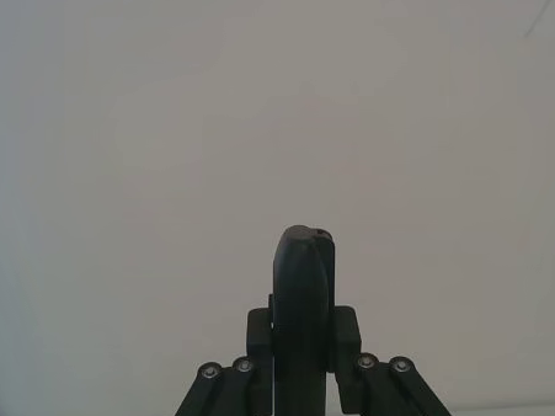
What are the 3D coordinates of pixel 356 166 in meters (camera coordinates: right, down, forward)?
(0.082, -0.043, 0.508)

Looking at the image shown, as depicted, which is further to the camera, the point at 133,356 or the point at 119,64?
the point at 133,356

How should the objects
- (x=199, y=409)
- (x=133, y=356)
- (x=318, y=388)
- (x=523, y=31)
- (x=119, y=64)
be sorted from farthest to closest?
(x=133, y=356), (x=119, y=64), (x=523, y=31), (x=318, y=388), (x=199, y=409)

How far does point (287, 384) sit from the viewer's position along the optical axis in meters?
0.156

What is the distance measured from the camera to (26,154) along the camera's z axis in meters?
0.628

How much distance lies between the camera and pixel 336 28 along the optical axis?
19.00 inches

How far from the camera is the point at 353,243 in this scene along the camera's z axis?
52.6 cm

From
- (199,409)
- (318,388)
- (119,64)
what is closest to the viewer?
(199,409)

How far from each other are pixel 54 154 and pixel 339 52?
0.376 metres

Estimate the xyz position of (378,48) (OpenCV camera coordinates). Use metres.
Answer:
(0.098, -0.154, 0.476)

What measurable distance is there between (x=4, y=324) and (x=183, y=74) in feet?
1.571

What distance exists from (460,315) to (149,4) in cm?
47.4

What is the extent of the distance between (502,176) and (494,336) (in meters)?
0.171

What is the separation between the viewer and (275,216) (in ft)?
1.795

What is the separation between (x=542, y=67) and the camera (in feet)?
1.439

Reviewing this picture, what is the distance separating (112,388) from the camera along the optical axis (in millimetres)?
682

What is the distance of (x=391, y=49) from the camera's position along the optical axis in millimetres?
473

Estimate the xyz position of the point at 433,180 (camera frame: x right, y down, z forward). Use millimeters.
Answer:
(157, -28, 487)

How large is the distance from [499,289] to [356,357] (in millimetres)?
399

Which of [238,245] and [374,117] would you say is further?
[238,245]

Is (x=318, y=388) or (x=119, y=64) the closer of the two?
(x=318, y=388)

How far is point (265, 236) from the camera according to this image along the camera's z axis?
55.7cm

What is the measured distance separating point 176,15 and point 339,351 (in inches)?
18.45
